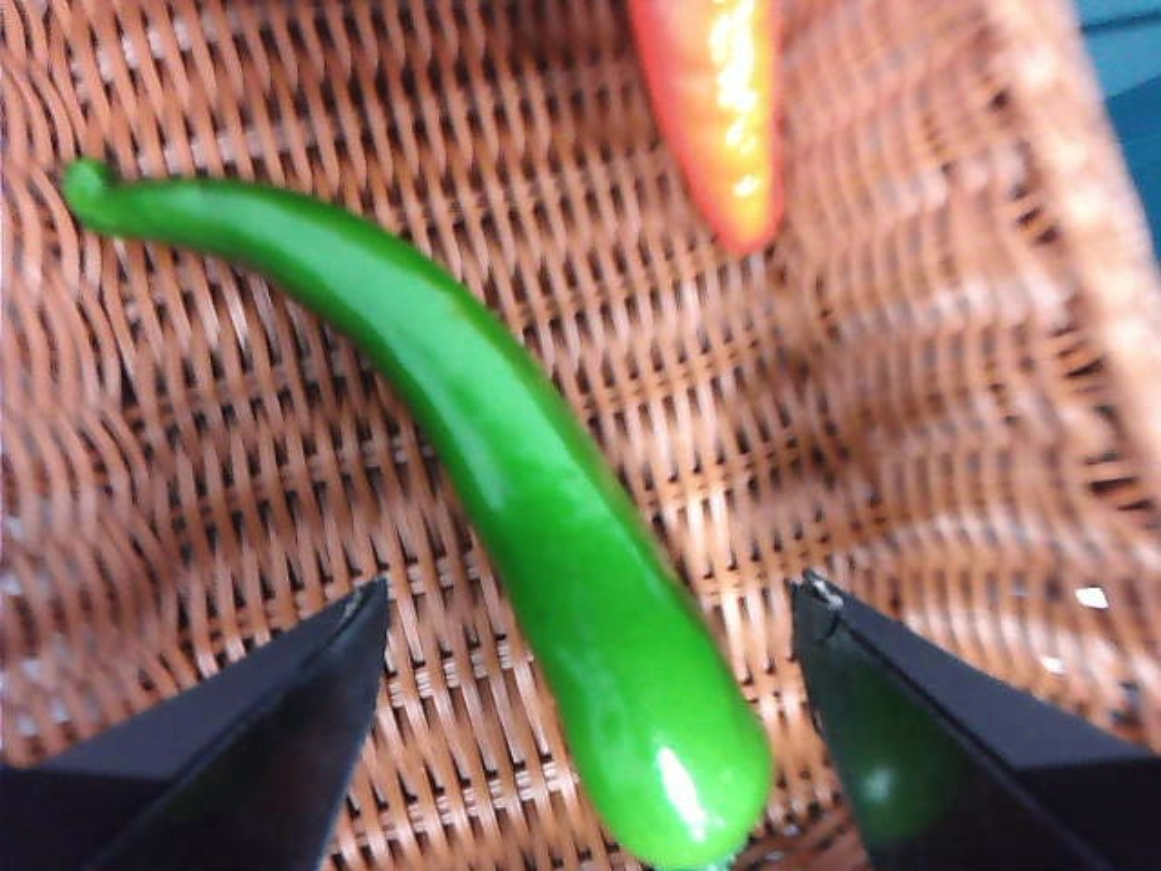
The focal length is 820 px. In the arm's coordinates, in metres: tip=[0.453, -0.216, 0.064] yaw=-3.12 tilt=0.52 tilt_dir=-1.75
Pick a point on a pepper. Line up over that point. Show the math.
Pepper: pixel (525, 492)
Spot straight below the gripper: (590, 601)
Offset right in the image ≈ -0.011 m
Offset up in the image ≈ 0.018 m
Image right, in the arm's axes = (cos(yaw), sin(yaw)) = (cos(-3.12), sin(-3.12)) = (-1.000, -0.022)
Image up, in the arm's axes = (-sin(yaw), cos(yaw)) = (0.022, -1.000)
Move = offset right × image right + offset up × image up = -0.011 × (-1.000, -0.022) + 0.018 × (0.022, -1.000) = (0.011, -0.018) m
Goal = tip + move = (0.453, -0.216) + (0.011, -0.018) = (0.464, -0.234) m
Distance to move = √(0.011² + (-0.018)²) = 0.021 m
Lined up already (within 0.02 m)? 0.021 ≥ 0.02, so no
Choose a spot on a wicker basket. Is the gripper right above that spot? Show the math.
Wicker basket: pixel (220, 470)
Spot straight below the gripper: (590, 601)
Offset right in the image ≈ -0.071 m
Offset up in the image ≈ 0.026 m
Image right, in the arm's axes = (cos(yaw), sin(yaw)) = (cos(-3.12), sin(-3.12)) = (-1.000, -0.022)
Image up, in the arm's axes = (-sin(yaw), cos(yaw)) = (0.022, -1.000)
Move = offset right × image right + offset up × image up = -0.071 × (-1.000, -0.022) + 0.026 × (0.022, -1.000) = (0.072, -0.024) m
Goal = tip + move = (0.453, -0.216) + (0.072, -0.024) = (0.525, -0.240) m
Distance to move = √(0.072² + (-0.024)²) = 0.076 m
Lined up (within 0.02 m)? 0.076 ≥ 0.02, so no
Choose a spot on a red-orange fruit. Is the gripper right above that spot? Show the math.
Red-orange fruit: pixel (715, 107)
Spot straight below the gripper: (590, 601)
Offset right in the image ≈ 0.025 m
Offset up in the image ≈ 0.090 m
Image right, in the arm's axes = (cos(yaw), sin(yaw)) = (cos(-3.12), sin(-3.12)) = (-1.000, -0.022)
Image up, in the arm's axes = (-sin(yaw), cos(yaw)) = (0.022, -1.000)
Move = offset right × image right + offset up × image up = 0.025 × (-1.000, -0.022) + 0.090 × (0.022, -1.000) = (-0.023, -0.091) m
Goal = tip + move = (0.453, -0.216) + (-0.023, -0.091) = (0.430, -0.307) m
Distance to move = √((-0.023)² + (-0.091)²) = 0.094 m
Lined up (within 0.02 m)? 0.094 ≥ 0.02, so no
